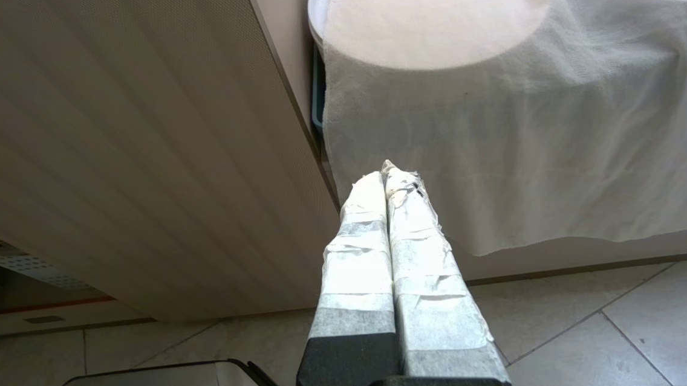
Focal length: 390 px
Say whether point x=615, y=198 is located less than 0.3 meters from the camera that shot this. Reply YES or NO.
NO

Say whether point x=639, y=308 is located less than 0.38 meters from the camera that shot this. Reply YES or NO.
NO

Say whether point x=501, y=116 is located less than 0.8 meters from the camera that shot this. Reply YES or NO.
YES

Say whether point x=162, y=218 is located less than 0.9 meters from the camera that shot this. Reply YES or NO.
YES

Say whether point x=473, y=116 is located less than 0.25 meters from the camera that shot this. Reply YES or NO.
NO

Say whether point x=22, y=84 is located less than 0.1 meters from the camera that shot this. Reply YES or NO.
NO

